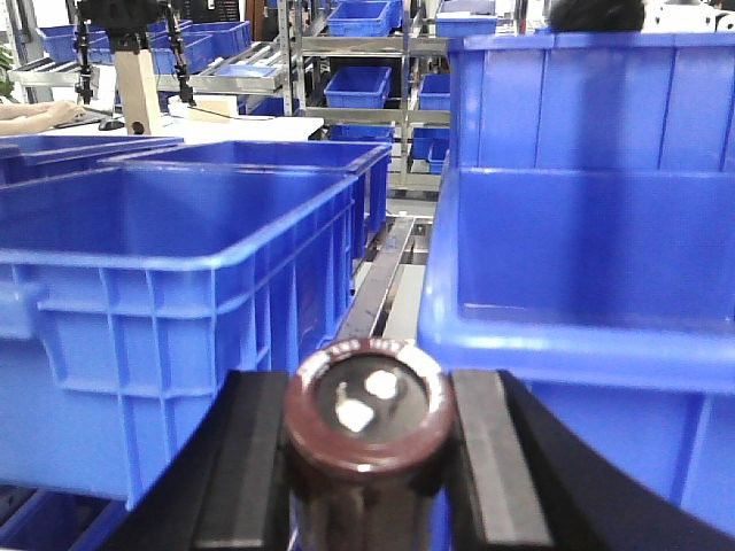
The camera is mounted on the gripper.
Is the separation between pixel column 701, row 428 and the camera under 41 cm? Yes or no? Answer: Yes
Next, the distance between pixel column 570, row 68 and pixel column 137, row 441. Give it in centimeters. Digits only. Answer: 53.8
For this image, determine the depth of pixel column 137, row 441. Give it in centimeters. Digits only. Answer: 34.4
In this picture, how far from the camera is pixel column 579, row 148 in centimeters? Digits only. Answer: 63.1
